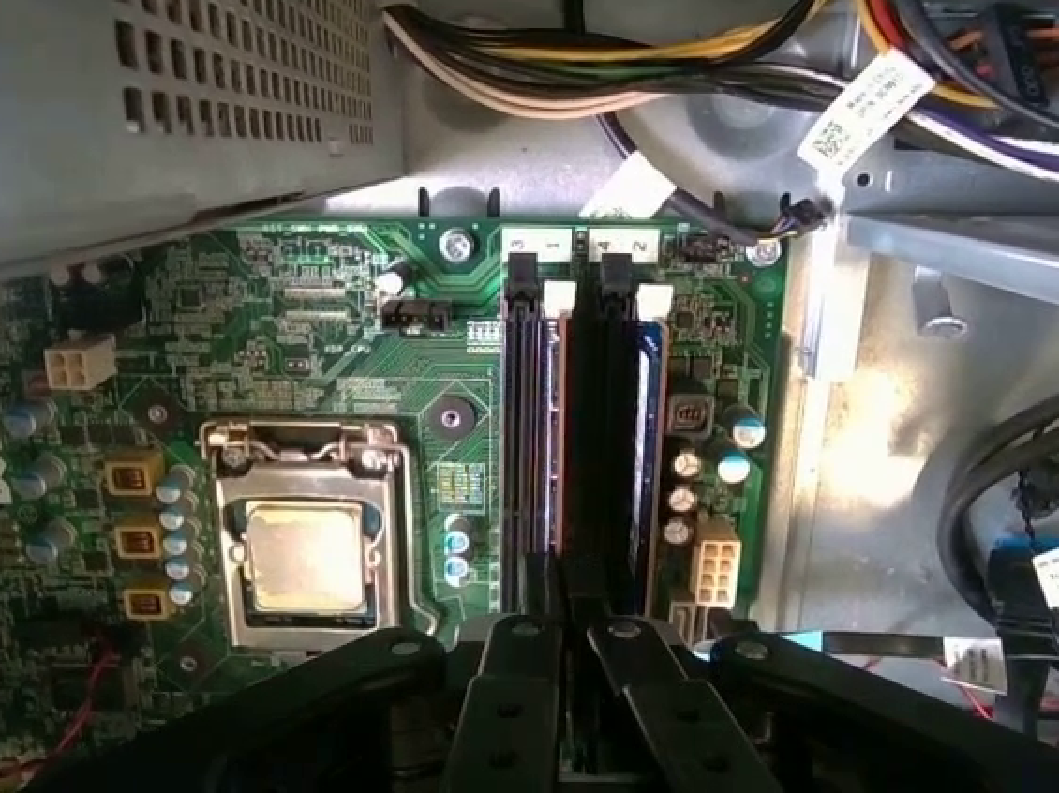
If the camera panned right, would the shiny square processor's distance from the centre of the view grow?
yes
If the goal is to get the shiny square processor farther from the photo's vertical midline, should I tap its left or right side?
right
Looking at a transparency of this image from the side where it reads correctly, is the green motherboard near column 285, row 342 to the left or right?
left
